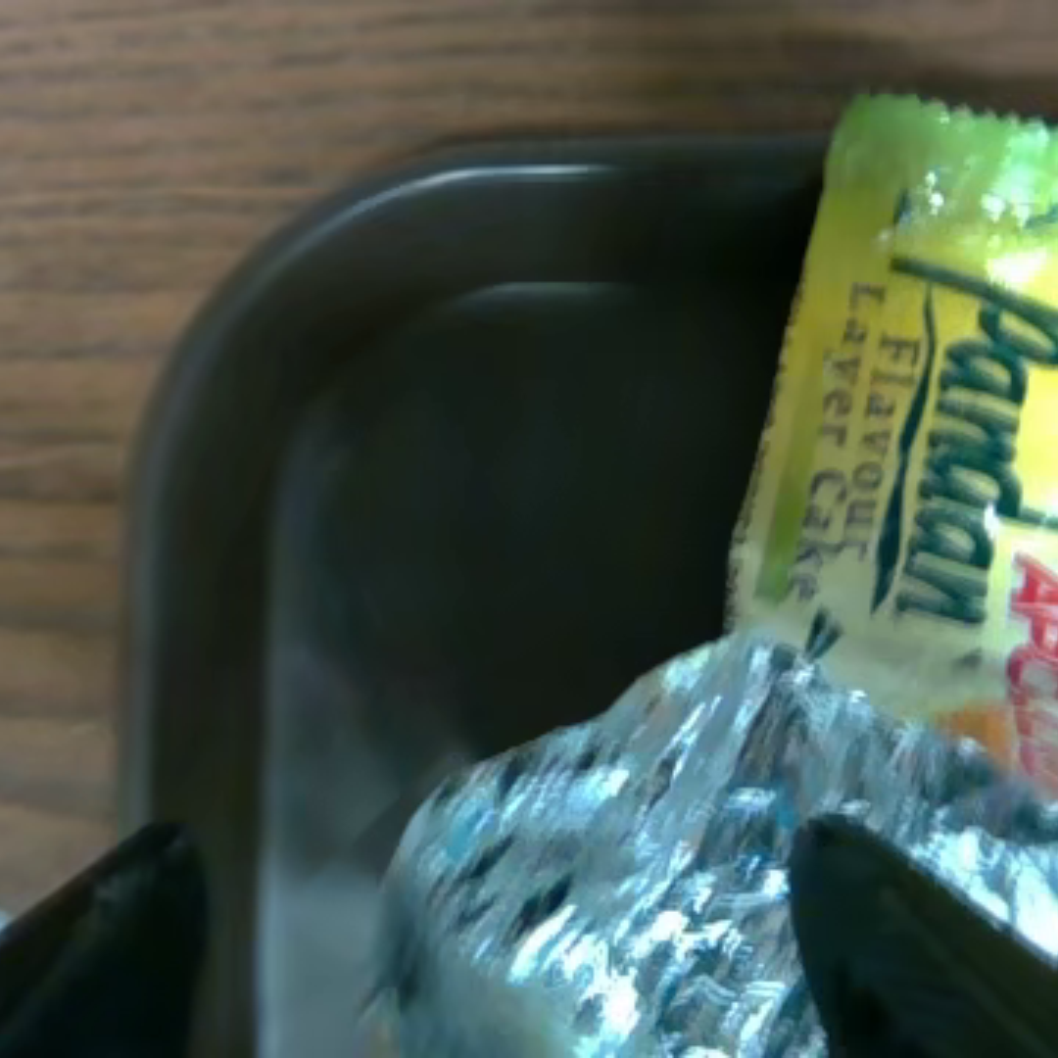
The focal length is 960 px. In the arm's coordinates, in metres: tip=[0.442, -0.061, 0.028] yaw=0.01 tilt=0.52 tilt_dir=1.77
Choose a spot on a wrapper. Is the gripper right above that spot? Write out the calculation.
Wrapper: pixel (1027, 357)
Spot straight below the gripper: (520, 794)
Gap right in the image ≈ 0.058 m
Gap up in the image ≈ 0.053 m
Image right, in the arm's axes = (cos(yaw), sin(yaw)) = (cos(0.01), sin(0.01)) = (1.000, 0.010)
Image up, in the arm's axes = (-sin(yaw), cos(yaw)) = (-0.010, 1.000)
Move = gap right × image right + gap up × image up = 0.058 × (1.000, 0.010) + 0.053 × (-0.010, 1.000) = (0.057, 0.054) m
New position = tip + move = (0.442, -0.061) + (0.057, 0.054) = (0.499, -0.007) m
Distance to move = √(0.057² + 0.054²) = 0.079 m
Lined up (within 0.02 m)? 0.079 ≥ 0.02, so no
